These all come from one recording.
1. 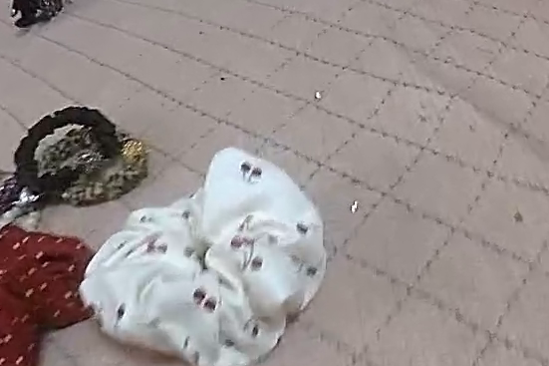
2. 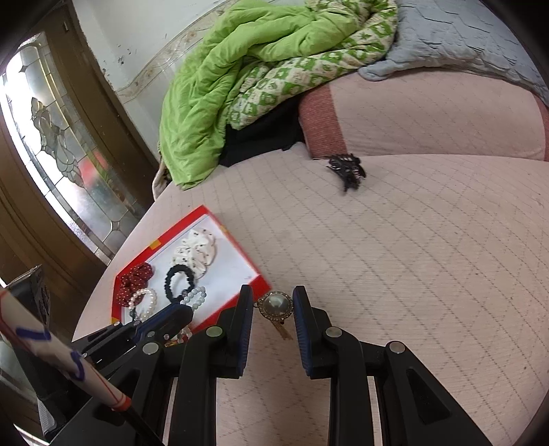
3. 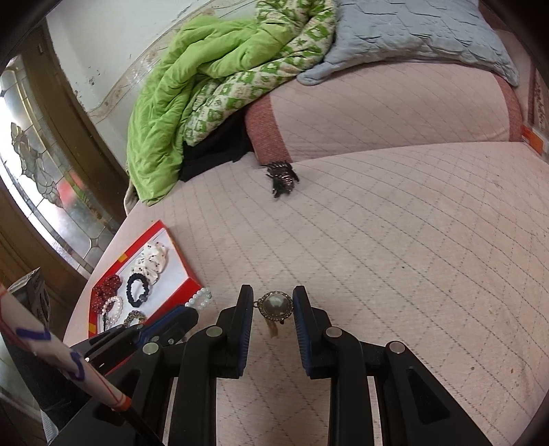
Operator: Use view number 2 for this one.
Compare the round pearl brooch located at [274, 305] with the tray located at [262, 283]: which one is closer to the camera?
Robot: The round pearl brooch
